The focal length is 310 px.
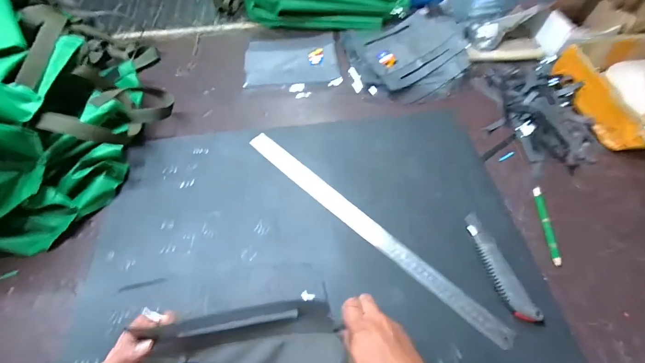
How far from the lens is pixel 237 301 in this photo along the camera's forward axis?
449 mm

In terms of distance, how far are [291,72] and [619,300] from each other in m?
0.725

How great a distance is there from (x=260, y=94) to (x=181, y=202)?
0.315 m

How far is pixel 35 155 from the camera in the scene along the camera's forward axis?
0.484m

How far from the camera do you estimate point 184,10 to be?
0.947 m

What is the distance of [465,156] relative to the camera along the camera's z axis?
1.883ft

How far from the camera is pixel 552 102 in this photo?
2.085 ft

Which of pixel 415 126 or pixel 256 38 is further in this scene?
pixel 256 38

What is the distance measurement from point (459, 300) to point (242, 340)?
11.59 inches

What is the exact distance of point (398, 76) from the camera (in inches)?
27.49

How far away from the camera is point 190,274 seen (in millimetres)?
473

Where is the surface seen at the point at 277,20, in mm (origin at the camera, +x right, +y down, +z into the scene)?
(-123, -441, 855)

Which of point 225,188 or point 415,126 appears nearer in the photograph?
point 225,188

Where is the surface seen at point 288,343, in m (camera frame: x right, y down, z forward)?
(-0.038, 0.180, 0.348)

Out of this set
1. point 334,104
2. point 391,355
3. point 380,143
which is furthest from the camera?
point 334,104

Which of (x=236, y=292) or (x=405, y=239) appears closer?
(x=236, y=292)

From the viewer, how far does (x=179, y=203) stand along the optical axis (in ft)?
1.782

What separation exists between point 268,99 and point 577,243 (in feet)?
2.080

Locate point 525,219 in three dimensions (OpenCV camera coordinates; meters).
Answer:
(0.331, 0.063, 0.510)

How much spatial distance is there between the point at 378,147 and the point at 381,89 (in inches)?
6.05

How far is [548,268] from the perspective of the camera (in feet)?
1.520

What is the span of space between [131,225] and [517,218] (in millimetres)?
640

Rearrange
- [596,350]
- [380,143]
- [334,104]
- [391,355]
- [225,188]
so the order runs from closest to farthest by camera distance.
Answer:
[391,355] → [596,350] → [225,188] → [380,143] → [334,104]
